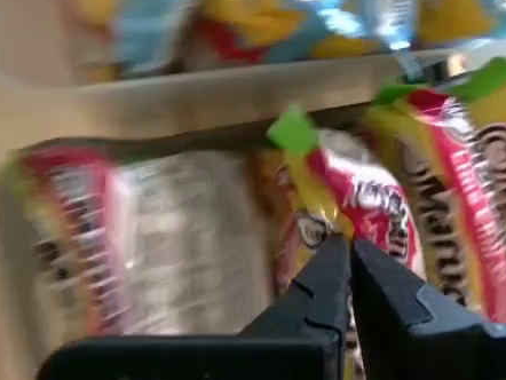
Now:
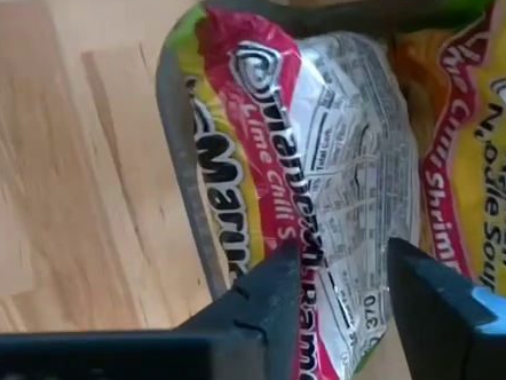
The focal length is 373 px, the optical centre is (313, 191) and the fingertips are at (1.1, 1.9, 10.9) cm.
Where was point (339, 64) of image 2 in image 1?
[167, 181]
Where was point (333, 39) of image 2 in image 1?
[168, 161]
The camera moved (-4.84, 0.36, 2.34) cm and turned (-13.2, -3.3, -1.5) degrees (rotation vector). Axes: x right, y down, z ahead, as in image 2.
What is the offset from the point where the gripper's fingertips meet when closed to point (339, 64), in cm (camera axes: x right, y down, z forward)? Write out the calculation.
In image 1: (167, 181)
Lens distortion: small
Without the rotation = (167, 181) rotated by (13.2, 3.3, 1.5) degrees = (188, 90)
Disparity in x = 188 - 339 = -151 px
Pixels from centre = 188 - 313 = -125 px
Depth = (focal length * move right - pixels from centre * move ahead) / disparity = (373 * (-4.84) - (-125) * 2.34) / (-151) = (-1805.32 - (-292.5)) / (-151) = -1512.82 / (-151) = 10.0 cm
Right of the camera = (x - centre x) * depth / focal length = (339 - 313) * 10.0 / 373 = 0.7 cm
Down from the camera = (y - centre y) * depth / focal length = (64 - 191) * 10.0 / 373 = -3.4 cm
From the fingertips = (right, down, depth) - fingertips = (0.7, -3.4, 10.0) - (1.1, 1.9, 10.9) = (-0.4, -5.3, -0.9) cm
Between the fingers? no
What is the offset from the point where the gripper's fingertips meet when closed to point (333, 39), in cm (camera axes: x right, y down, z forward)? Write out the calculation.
In image 1: (168, 161)
Lens distortion: small
Without the rotation = (168, 161) rotated by (13.2, 3.3, 1.5) degrees = (188, 69)
Disparity in x = 188 - 333 = -145 px
Pixels from centre = 188 - 313 = -125 px
Depth = (focal length * move right - pixels from centre * move ahead) / disparity = (373 * (-4.84) - (-125) * 2.34) / (-145) = (-1805.32 - (-292.5)) / (-145) = -1512.82 / (-145) = 10.4 cm
Right of the camera = (x - centre x) * depth / focal length = (333 - 313) * 10.4 / 373 = 0.6 cm
Down from the camera = (y - centre y) * depth / focal length = (39 - 191) * 10.4 / 373 = -4.2 cm
From the fingertips = (right, down, depth) - fingertips = (0.6, -4.2, 10.4) - (1.1, 1.9, 10.9) = (-0.5, -6.1, -0.5) cm
Between the fingers? no
